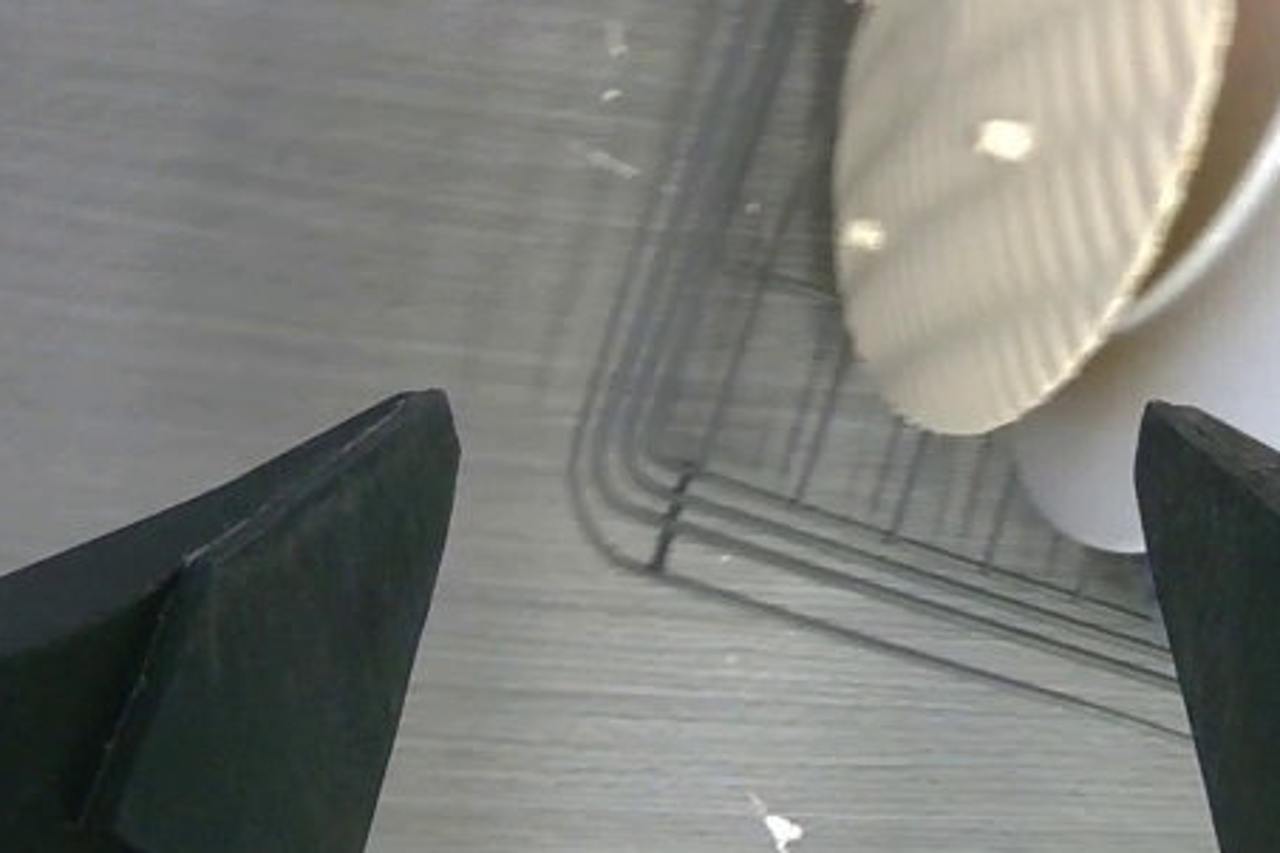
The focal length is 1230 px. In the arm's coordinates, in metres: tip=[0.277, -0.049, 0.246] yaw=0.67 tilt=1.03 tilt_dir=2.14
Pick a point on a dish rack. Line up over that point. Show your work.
Dish rack: at (757, 486)
Where the gripper would land: (668, 445)
Error right in the picture ≈ 0.027 m
Error up in the picture ≈ -0.013 m
Picture right, in the arm's axes = (cos(yaw), sin(yaw)) = (cos(0.67), sin(0.67)) = (0.784, 0.621)
Picture up, in the arm's axes = (-sin(yaw), cos(yaw)) = (-0.621, 0.784)
Move = error right × picture right + error up × picture up = 0.027 × (0.784, 0.621) + (-0.013) × (-0.621, 0.784) = (0.029, 0.007) m
Goal = tip + move = (0.277, -0.049) + (0.029, 0.007) = (0.306, -0.042) m
Distance to move = √(0.029² + 0.007²) = 0.030 m
Lined up already (within 0.02 m)? 0.030 ≥ 0.02, so no
